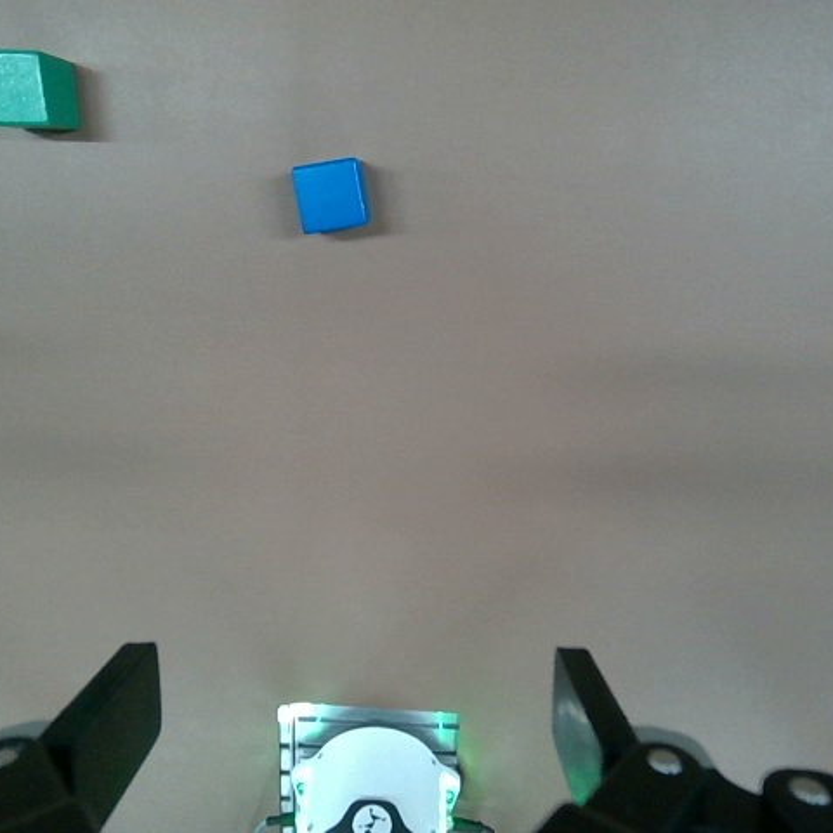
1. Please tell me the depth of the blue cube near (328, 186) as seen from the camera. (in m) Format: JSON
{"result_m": 0.511}
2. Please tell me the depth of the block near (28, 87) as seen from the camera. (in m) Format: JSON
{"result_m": 0.484}
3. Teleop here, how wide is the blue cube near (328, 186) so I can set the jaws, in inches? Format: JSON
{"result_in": 2.1}
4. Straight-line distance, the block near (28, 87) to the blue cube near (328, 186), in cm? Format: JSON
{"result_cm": 22.6}
